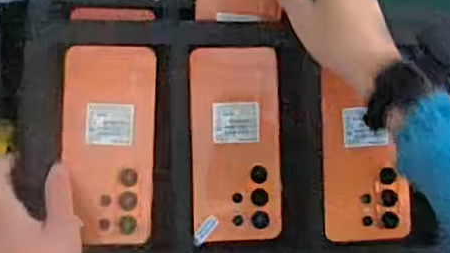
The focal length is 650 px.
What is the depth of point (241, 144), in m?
0.571
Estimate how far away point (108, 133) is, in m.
0.556
